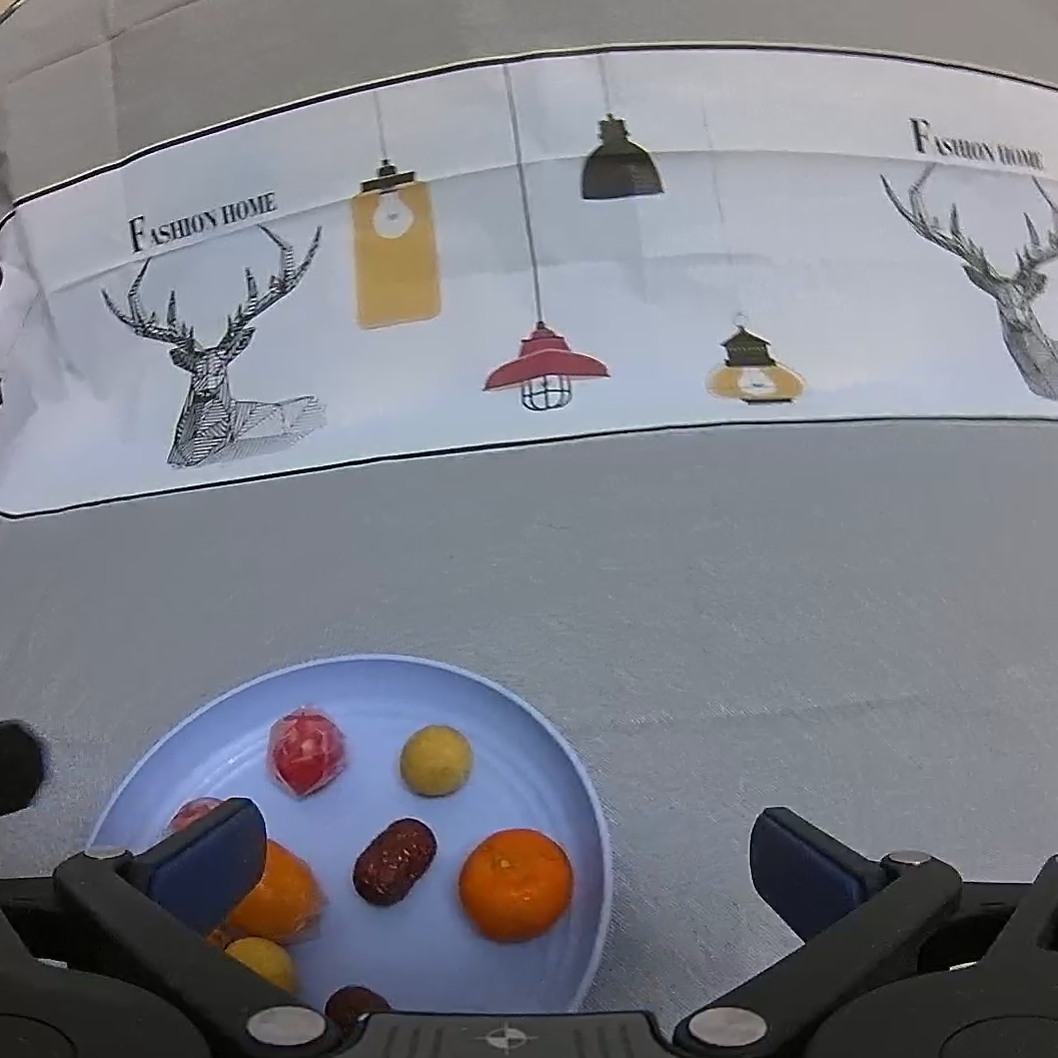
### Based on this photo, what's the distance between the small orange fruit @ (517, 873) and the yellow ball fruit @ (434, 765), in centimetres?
6.0

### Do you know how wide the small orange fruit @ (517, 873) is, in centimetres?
3.7

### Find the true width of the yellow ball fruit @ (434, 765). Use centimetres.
2.8

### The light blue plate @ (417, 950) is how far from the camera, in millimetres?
236

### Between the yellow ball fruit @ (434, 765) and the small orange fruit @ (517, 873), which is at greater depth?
yellow ball fruit

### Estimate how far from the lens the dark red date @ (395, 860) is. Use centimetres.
24.4

